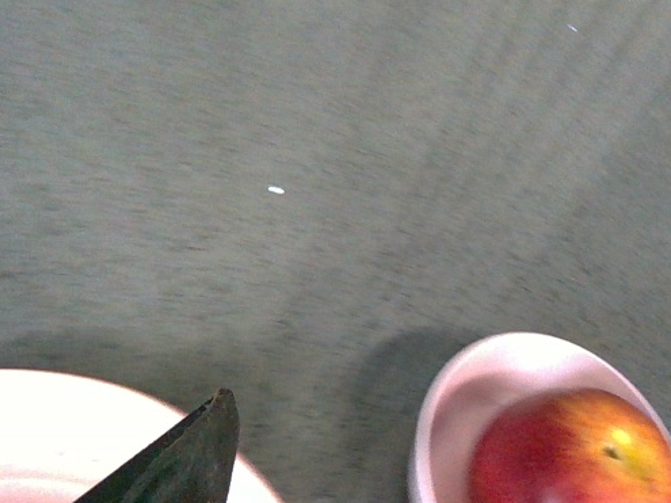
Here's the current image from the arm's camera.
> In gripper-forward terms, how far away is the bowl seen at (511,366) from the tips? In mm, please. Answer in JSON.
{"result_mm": 120}
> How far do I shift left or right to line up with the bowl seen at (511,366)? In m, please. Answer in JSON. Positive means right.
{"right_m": 0.042}
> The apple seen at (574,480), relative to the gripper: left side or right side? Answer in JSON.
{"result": "right"}
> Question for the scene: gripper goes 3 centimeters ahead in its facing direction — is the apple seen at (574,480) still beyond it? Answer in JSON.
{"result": true}
